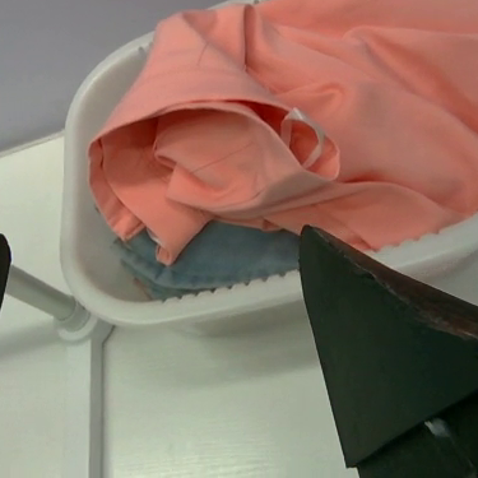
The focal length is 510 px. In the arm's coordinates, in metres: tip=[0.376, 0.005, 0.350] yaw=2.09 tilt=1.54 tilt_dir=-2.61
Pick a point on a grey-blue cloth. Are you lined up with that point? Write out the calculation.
Grey-blue cloth: at (227, 255)
Spot straight below the gripper: (329, 439)
Gap right in the image ≈ -0.040 m
Gap up in the image ≈ 0.117 m
Image right, in the arm's axes = (cos(yaw), sin(yaw)) = (cos(2.09), sin(2.09)) = (-0.496, 0.868)
Image up, in the arm's axes = (-sin(yaw), cos(yaw)) = (-0.868, -0.496)
Move = gap right × image right + gap up × image up = -0.040 × (-0.496, 0.868) + 0.117 × (-0.868, -0.496) = (-0.082, -0.093) m
Target = tip + move = (0.376, 0.005) + (-0.082, -0.093) = (0.294, -0.088) m
Length of the move = √((-0.082)² + (-0.093)²) = 0.124 m
Lined up (within 0.02 m)? 0.124 ≥ 0.02, so no
